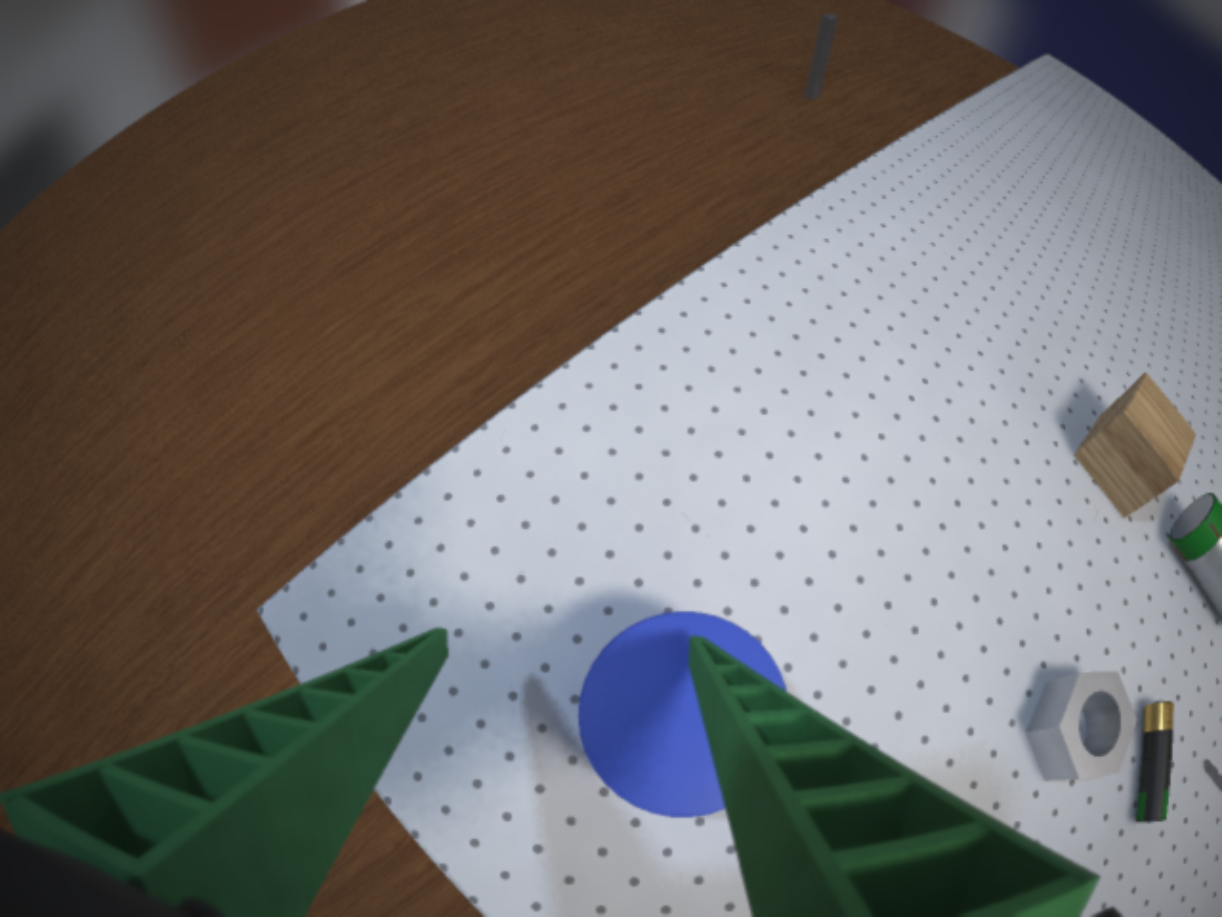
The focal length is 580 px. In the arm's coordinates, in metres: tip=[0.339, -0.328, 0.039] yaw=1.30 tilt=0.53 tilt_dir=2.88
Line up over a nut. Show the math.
Nut: pixel (1100, 719)
Spot straight below the gripper: (576, 671)
Gap right in the picture ≈ 0.196 m
Gap up in the picture ≈ -0.037 m
Picture right, in the arm's axes = (cos(yaw), sin(yaw)) = (cos(1.30), sin(1.30)) = (0.267, 0.964)
Picture up, in the arm's axes = (-sin(yaw), cos(yaw)) = (-0.964, 0.267)
Move = gap right · picture right + gap up · picture up = 0.196 · (0.267, 0.964) + (-0.037) · (-0.964, 0.267) = (0.088, 0.179) m
Target = tip + move = (0.339, -0.328) + (0.088, 0.179) = (0.427, -0.149) m
Distance to move = √(0.088² + 0.179²) = 0.199 m
Already lined up (within 0.02 m)? 0.199 ≥ 0.02, so no
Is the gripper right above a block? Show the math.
Block: pixel (1137, 447)
Spot straight below the gripper: (576, 671)
Gap right in the picture ≈ 0.235 m
Gap up in the picture ≈ 0.067 m
Picture right, in the arm's axes = (cos(yaw), sin(yaw)) = (cos(1.30), sin(1.30)) = (0.267, 0.964)
Picture up, in the arm's axes = (-sin(yaw), cos(yaw)) = (-0.964, 0.267)
Move = gap right · picture right + gap up · picture up = 0.235 · (0.267, 0.964) + 0.067 · (-0.964, 0.267) = (-0.002, 0.244) m
Target = tip + move = (0.339, -0.328) + (-0.002, 0.244) = (0.337, -0.084) m
Distance to move = √((-0.002)² + 0.244²) = 0.244 m
Lined up (within 0.02 m)? 0.244 ≥ 0.02, so no
